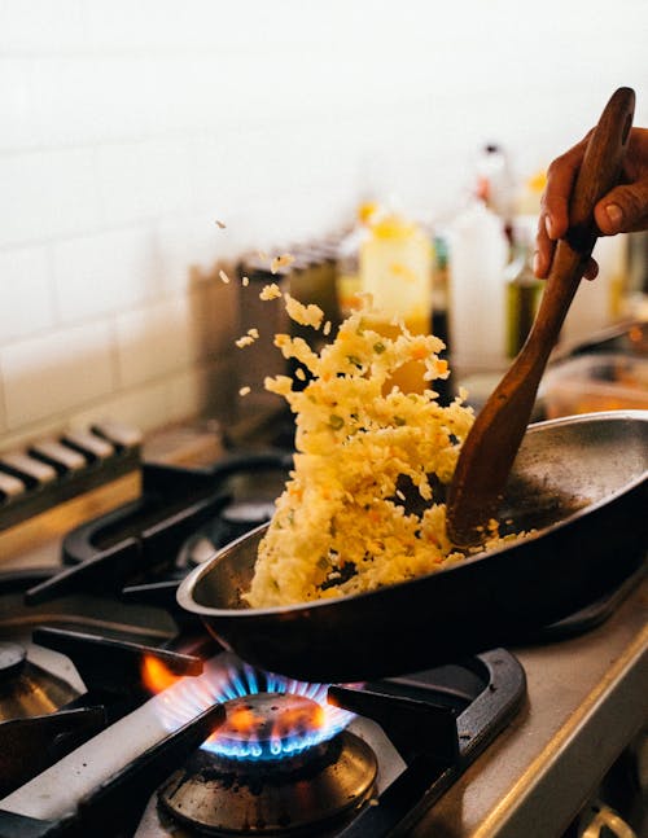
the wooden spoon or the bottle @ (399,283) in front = wooden spoon
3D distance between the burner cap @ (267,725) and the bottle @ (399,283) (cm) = 82
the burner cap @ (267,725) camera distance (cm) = 109
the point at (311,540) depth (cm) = 102
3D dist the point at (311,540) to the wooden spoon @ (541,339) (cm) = 20
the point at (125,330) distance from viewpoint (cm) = 169
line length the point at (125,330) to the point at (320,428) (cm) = 66
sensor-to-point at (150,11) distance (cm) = 164
